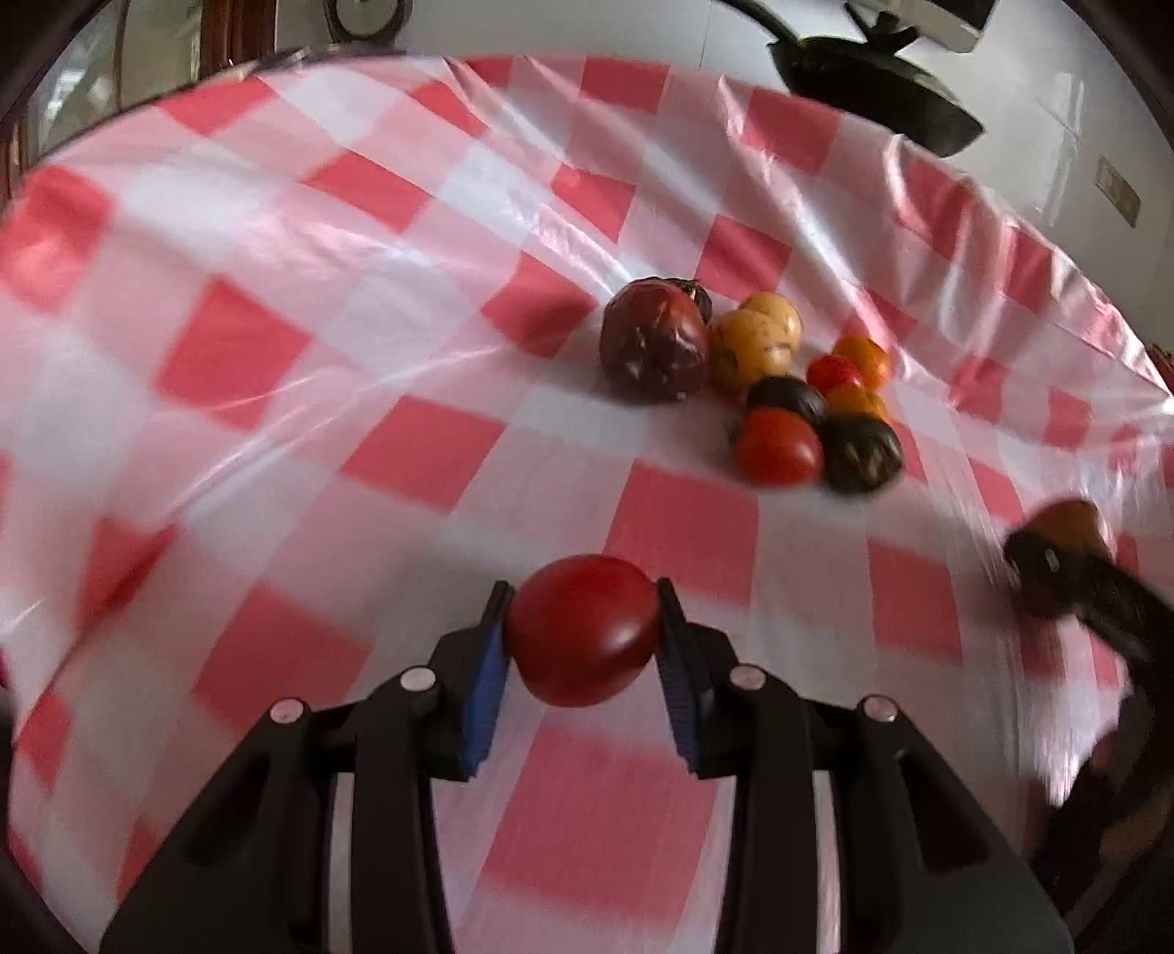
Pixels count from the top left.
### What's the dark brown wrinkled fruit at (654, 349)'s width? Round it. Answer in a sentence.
The dark brown wrinkled fruit at (654, 349) has a width of 5 centimetres.

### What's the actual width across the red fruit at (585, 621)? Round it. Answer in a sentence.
Measured across, the red fruit at (585, 621) comes to 4 centimetres.

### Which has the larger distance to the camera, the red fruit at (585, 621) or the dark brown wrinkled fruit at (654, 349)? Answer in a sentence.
Between the red fruit at (585, 621) and the dark brown wrinkled fruit at (654, 349), the one lying at greater depth is the dark brown wrinkled fruit.

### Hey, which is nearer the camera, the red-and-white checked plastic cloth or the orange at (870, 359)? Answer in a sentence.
Checking the red-and-white checked plastic cloth against the orange at (870, 359), the one with less depth is the red-and-white checked plastic cloth.

